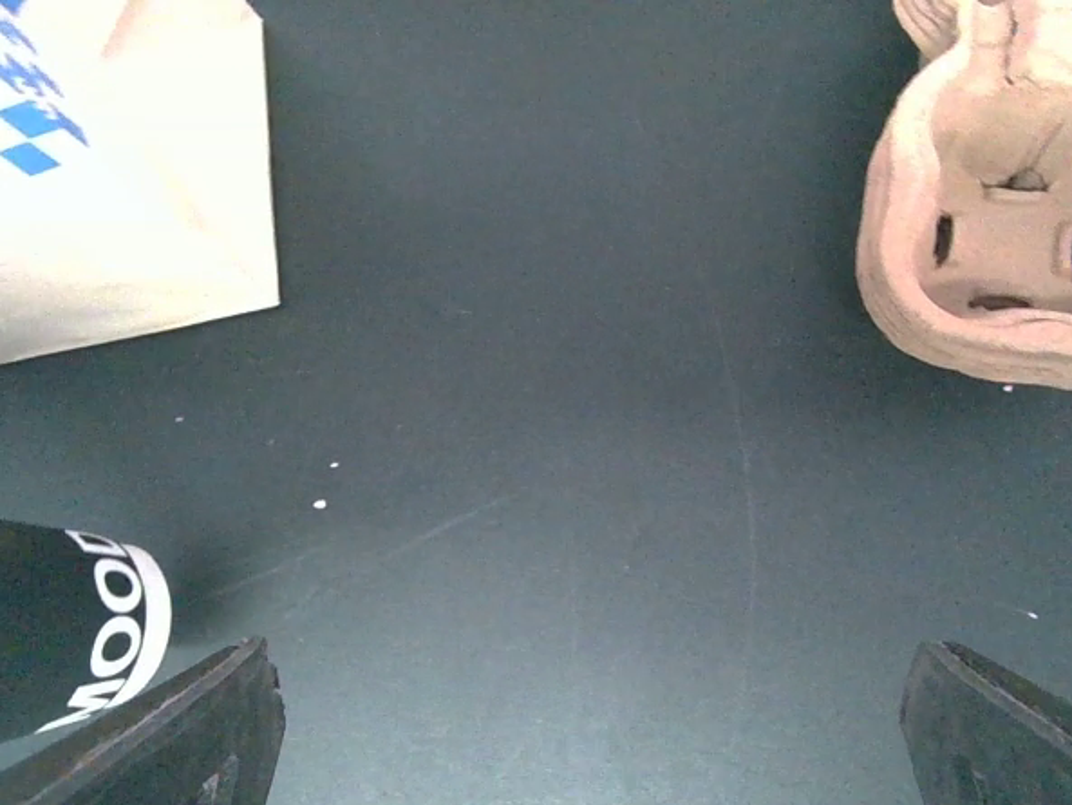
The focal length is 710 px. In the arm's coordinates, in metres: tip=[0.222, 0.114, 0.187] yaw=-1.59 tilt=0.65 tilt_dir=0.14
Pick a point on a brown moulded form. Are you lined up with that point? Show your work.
Brown moulded form: pixel (1006, 252)
Where the gripper would land, going straight down: (645, 611)
Error right in the image ≈ 0.132 m
Error up in the image ≈ 0.126 m
Image right, in the arm's axes = (cos(yaw), sin(yaw)) = (cos(-1.59), sin(-1.59)) = (-0.019, -1.000)
Image up, in the arm's axes = (-sin(yaw), cos(yaw)) = (1.000, -0.019)
Move = error right * image right + error up * image up = 0.132 * (-0.019, -1.000) + 0.126 * (1.000, -0.019) = (0.123, -0.134) m
Target = tip + move = (0.222, 0.114) + (0.123, -0.134) = (0.345, -0.020) m
Distance to move = sqrt(0.123^2 + (-0.134)^2) = 0.182 m
Lined up (within 0.02 m)? 0.182 >= 0.02, so no
